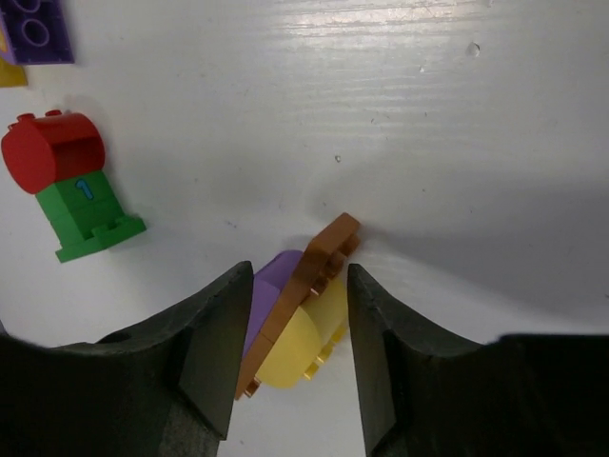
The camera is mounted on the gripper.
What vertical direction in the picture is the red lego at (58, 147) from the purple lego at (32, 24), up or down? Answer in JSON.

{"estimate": "down"}

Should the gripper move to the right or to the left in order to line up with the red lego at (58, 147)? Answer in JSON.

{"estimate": "left"}

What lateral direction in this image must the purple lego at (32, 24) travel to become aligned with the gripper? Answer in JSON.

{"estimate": "right"}

